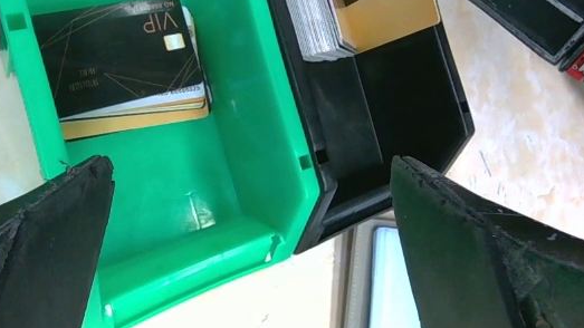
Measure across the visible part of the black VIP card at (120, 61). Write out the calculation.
Actual size ≈ 5.2 cm
Edge pixels: (106, 6), (130, 101)
Apparent size = sqrt((130 - 106)^2 + (101 - 6)^2) = 98 px
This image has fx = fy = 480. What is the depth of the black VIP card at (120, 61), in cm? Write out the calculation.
Distance = focal length * actual size / apparent size = 480 * 5.2 / 98 = 25.5 cm
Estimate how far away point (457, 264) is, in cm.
10.1
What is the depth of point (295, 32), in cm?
24.5
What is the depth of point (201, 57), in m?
0.297
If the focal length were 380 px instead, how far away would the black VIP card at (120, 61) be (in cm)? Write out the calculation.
Distance = focal length * actual size / apparent size = 380 * 5.2 / 98 = 20.2 cm
